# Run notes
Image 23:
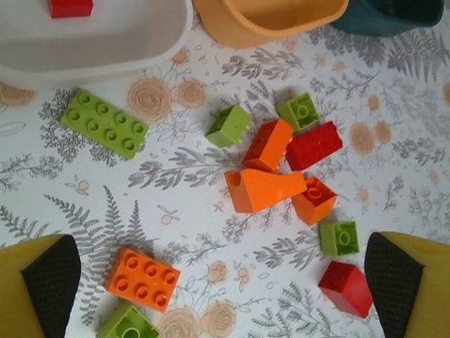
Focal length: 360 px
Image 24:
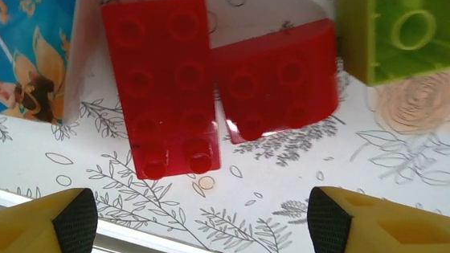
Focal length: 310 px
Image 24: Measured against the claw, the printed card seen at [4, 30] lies left.
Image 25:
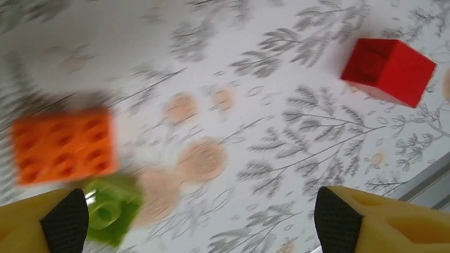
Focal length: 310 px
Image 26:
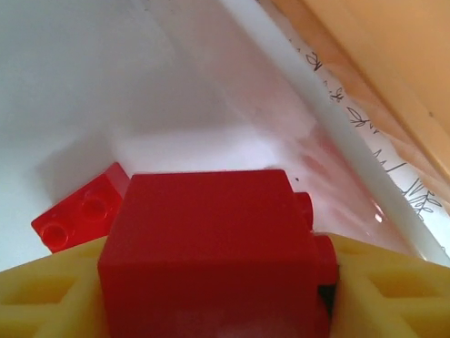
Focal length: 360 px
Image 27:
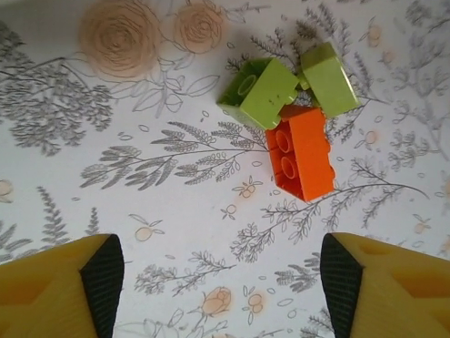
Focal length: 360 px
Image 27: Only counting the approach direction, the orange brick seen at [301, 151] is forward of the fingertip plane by 90 millimetres.
